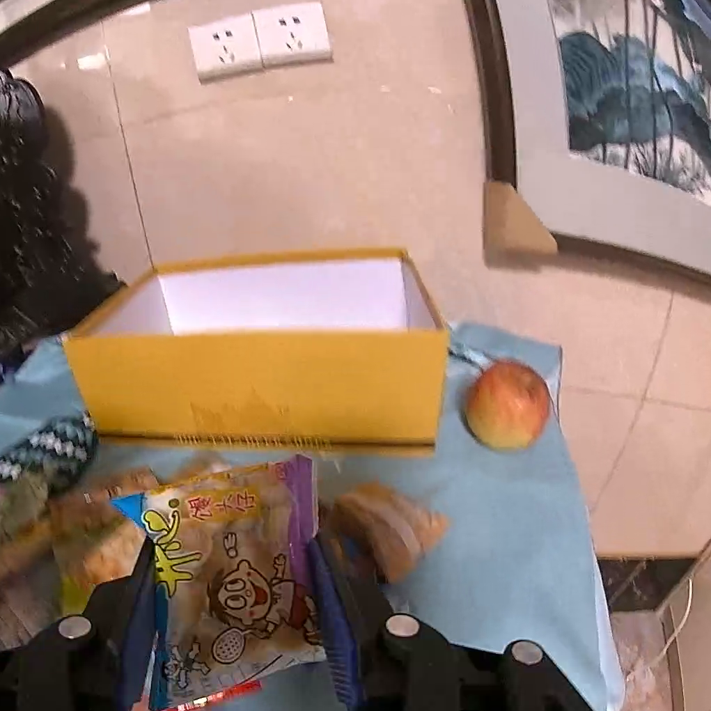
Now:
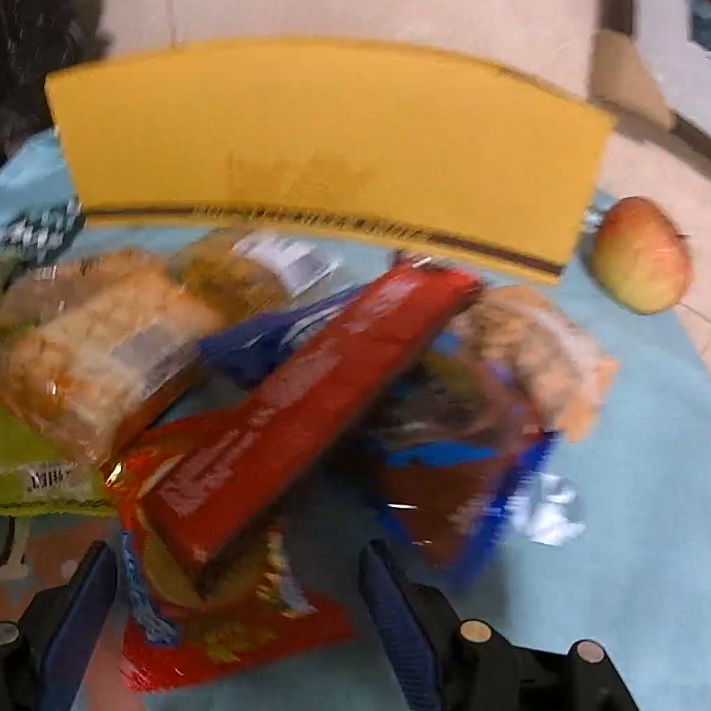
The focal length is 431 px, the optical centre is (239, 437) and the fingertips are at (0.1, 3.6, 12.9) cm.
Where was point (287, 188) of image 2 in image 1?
[232, 423]
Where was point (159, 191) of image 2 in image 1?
[149, 424]
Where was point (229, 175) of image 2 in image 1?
[194, 417]
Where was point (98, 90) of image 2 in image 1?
[101, 356]
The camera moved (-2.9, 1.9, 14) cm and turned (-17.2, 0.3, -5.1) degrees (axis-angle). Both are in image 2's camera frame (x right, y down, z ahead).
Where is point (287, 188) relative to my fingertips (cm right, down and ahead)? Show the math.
Same point in image 1: (232, 423)
Lens distortion: too large to triangulate
Estimated depth: about 21.5 cm
Right of the camera: about 2.7 cm
Down from the camera: about -14.2 cm
From the fingertips = (right, down, depth) - fingertips = (2.7, -14.2, 21.5) - (0.1, 3.6, 12.9) = (2.6, -17.8, 8.6) cm
Between the fingers? no
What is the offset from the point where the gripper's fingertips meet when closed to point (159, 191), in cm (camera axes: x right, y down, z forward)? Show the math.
Same point in image 1: (149, 424)
Lens distortion: too large to triangulate
Estimated depth: about 23.7 cm
Right of the camera: about -5.1 cm
Down from the camera: about -15.6 cm
From the fingertips = (right, down, depth) - fingertips = (-5.1, -15.6, 23.7) - (0.1, 3.6, 12.9) = (-5.2, -19.2, 10.8) cm
Between the fingers? no
